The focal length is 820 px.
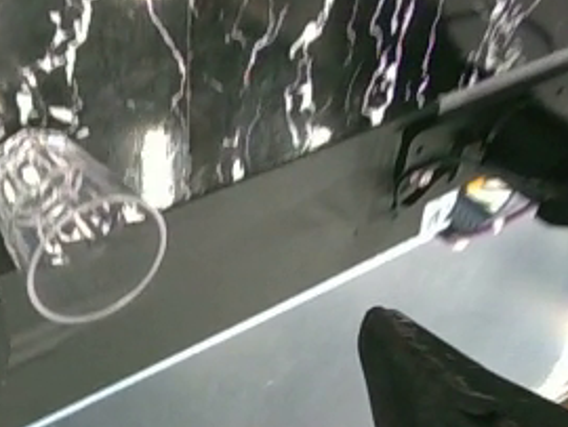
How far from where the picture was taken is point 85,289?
0.425 meters

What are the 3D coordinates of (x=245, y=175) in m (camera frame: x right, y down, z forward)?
(-0.023, -0.022, 0.472)

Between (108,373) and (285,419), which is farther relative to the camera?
(285,419)

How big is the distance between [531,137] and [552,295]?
0.353m

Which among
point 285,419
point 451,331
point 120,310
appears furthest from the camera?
point 451,331

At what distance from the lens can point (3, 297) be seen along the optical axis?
0.406m

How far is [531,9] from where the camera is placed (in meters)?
0.557

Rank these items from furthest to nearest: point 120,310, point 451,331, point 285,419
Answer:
point 451,331, point 285,419, point 120,310

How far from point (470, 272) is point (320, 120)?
29.2 centimetres

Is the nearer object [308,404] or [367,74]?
[367,74]

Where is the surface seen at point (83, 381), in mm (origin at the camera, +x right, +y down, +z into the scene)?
(-121, 101, 482)

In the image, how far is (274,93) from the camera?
44.9cm

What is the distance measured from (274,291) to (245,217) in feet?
0.264

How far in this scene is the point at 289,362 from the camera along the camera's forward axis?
61.9 centimetres

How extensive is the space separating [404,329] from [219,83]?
0.306 m

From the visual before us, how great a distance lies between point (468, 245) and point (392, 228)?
0.379ft

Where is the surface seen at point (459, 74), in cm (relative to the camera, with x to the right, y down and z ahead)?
(11.3, -9.0, 54.8)

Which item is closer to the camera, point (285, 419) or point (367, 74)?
point (367, 74)

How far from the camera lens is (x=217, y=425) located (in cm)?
60.8

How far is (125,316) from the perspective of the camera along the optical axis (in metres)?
0.472

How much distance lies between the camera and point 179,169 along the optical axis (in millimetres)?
437

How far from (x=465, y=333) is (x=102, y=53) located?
530 millimetres

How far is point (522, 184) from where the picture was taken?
0.570m
